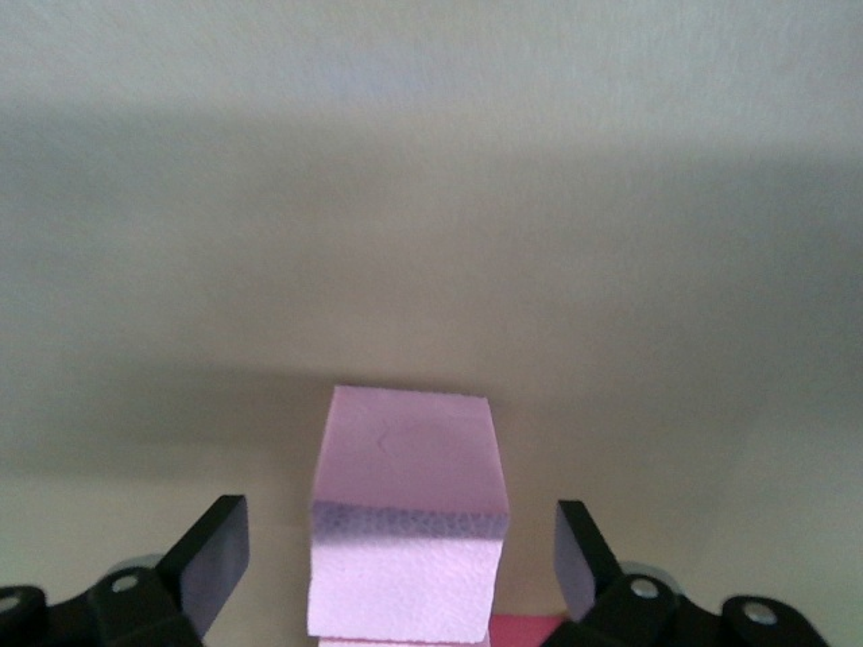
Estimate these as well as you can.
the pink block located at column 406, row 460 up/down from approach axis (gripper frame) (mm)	up: 19
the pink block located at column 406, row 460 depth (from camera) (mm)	169
